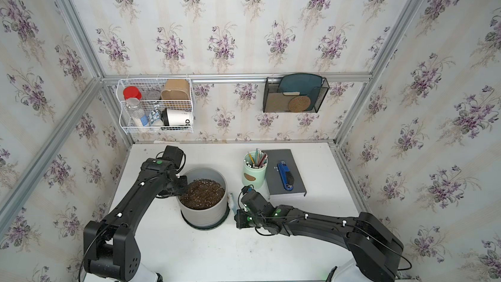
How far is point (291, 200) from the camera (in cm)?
97.8
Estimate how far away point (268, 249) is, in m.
0.858
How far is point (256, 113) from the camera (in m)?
1.148
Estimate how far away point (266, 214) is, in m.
0.665
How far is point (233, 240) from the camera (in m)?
0.878
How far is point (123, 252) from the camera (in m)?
0.425
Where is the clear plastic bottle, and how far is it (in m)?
(136, 112), 0.926 m
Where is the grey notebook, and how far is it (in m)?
(283, 177), 1.010 m
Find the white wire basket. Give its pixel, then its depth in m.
(145, 107), 0.958 m
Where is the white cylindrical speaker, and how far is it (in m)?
(170, 117), 0.942 m
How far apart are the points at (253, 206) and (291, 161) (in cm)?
51.7
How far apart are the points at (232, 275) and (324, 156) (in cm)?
76.3
